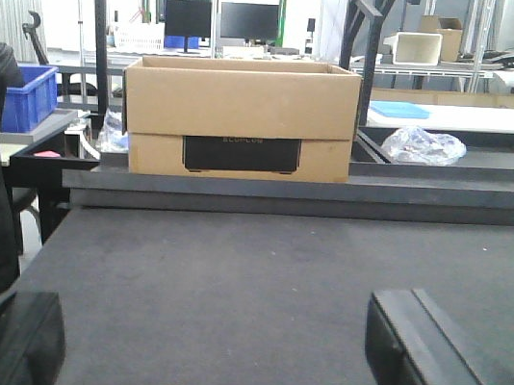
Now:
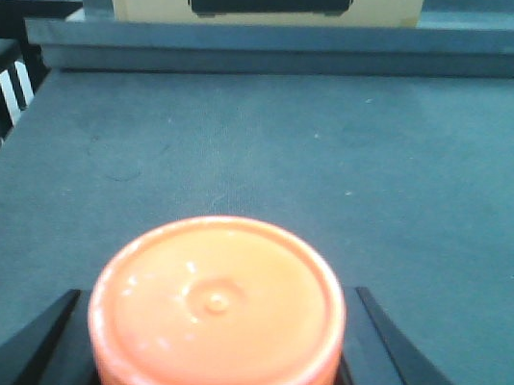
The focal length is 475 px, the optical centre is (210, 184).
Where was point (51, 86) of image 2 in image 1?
[74, 217]
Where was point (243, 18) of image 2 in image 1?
[220, 173]
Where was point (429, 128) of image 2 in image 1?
[356, 251]
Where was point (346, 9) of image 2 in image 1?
[295, 170]
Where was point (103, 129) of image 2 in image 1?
[114, 245]
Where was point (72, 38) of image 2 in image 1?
[95, 183]
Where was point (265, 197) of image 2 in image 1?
[234, 291]
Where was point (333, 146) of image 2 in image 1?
[285, 260]
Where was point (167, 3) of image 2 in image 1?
[166, 161]
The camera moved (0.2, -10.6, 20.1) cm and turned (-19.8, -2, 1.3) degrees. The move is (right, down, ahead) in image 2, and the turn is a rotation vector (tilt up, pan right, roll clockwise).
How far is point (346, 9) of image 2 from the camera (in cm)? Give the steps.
Match in image 1: (295, 170)
Lens distortion: small
Corrected for the turn = (295, 170) rotated by (19.8, 2, -1.3) degrees = (317, -6)
Disparity in x = 317 − 346 = -29 px
Pixels from centre = 317 − 210 = 107 px
Depth = (focal length × move right − pixels from centre × move ahead) / disparity = (475 × 0.2 − 107 × 20.1) / (-29) = (95 − 2150.7) / (-29) = -2055.7 / (-29) = 70.9 cm
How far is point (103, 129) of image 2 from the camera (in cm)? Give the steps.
Match in image 1: (114, 245)
Lens distortion: small
Corrected for the turn = (114, 245) rotated by (19.8, 2, -1.3) degrees = (130, 81)
Disparity in y = 81 − 129 = -48 px
Pixels from centre = 81 − 184 = -103 px
Depth = (focal length × move down − pixels from centre × move ahead) / disparity = (475 × (-10.6) − (-103) × 20.1) / (-48) = (-5035 − (-2070.3)) / (-48) = -2964.7 / (-48) = 61.8 cm
